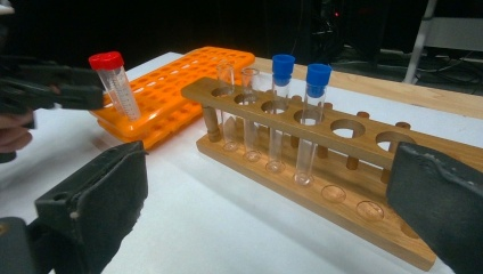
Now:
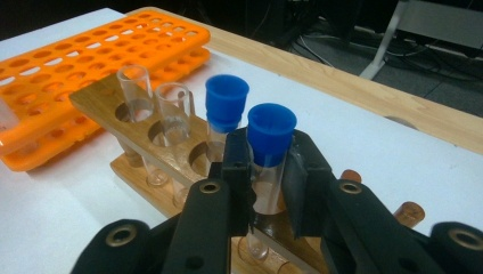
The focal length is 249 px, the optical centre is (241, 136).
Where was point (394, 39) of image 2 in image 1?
[424, 56]
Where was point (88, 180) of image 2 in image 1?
[181, 156]
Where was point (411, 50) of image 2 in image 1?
[445, 65]
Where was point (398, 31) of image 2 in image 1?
[426, 48]
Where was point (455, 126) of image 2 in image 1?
[468, 106]
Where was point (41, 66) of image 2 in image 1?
[144, 87]
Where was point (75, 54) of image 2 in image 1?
[162, 78]
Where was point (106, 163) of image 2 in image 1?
[191, 144]
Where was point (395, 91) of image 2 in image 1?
[412, 86]
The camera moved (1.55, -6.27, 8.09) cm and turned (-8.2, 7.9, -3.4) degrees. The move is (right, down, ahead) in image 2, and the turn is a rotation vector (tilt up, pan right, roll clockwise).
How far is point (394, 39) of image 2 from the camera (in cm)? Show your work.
Match in image 1: (424, 56)
Lens distortion: small
Without the rotation = (424, 56) rotated by (8.2, -7.9, 3.4) degrees = (389, 34)
Shift in x = 389 - 394 = -5 px, too small to triangulate
Depth by eye: about 175.2 cm
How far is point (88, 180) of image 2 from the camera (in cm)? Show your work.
Match in image 1: (181, 156)
Lens distortion: small
Without the rotation = (181, 156) rotated by (8.2, -7.9, 3.4) degrees = (143, 116)
Shift in y = 116 - 180 = -64 px
Pixels from centre = 116 - 136 = -20 px
Depth = (focal length * move down - pixels from centre * move ahead) / shift = (249 * (-6.27) - (-20) * 8.09) / (-64) = (-1561.23 - (-161.8)) / (-64) = -1399.43 / (-64) = 21.9 cm
